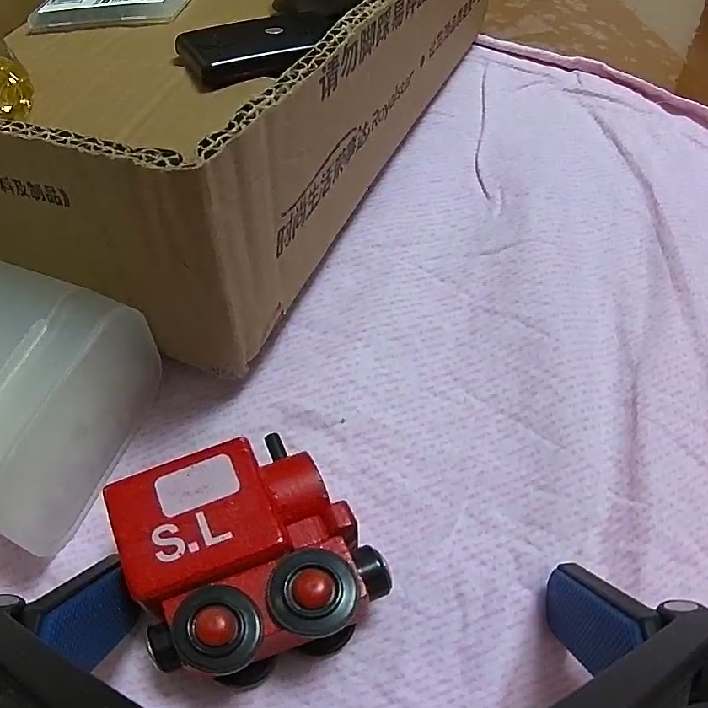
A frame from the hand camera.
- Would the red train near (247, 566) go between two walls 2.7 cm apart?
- no
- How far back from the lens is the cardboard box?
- about 11.3 cm
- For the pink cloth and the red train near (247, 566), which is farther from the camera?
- the pink cloth
